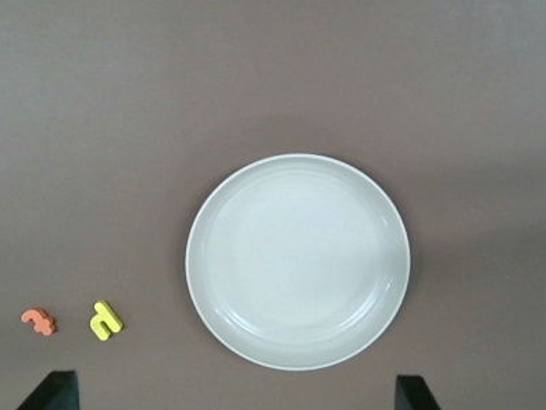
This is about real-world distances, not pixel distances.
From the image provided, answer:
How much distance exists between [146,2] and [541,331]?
0.471 metres

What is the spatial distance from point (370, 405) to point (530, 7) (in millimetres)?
393

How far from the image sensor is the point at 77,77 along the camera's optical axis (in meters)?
0.468

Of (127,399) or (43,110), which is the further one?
(127,399)

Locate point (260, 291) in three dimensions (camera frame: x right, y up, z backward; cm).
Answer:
(-1.2, -7.9, -50.0)

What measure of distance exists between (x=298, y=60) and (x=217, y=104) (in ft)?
0.264

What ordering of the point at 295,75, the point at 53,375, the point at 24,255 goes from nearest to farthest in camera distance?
the point at 53,375
the point at 295,75
the point at 24,255

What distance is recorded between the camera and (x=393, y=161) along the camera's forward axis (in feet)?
1.579

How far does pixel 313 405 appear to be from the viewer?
52.5 cm

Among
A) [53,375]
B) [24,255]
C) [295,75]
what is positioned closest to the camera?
[53,375]

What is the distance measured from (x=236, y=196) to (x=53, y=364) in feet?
0.799

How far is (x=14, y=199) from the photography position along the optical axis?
1.603ft

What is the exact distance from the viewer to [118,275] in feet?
1.646

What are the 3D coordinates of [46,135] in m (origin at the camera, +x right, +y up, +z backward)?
(-0.202, 0.062, -0.478)

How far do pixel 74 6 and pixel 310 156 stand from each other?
0.241 meters

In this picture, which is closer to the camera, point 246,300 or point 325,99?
point 325,99

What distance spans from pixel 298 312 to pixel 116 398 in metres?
0.197

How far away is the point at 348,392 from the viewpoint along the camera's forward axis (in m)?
0.522

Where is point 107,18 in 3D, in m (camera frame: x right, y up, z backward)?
(-0.143, 0.161, -0.459)

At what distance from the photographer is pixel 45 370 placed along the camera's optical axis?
51.9 cm

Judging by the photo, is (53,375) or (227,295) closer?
(53,375)

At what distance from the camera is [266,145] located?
1.571 ft

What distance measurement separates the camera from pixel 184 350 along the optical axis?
516mm
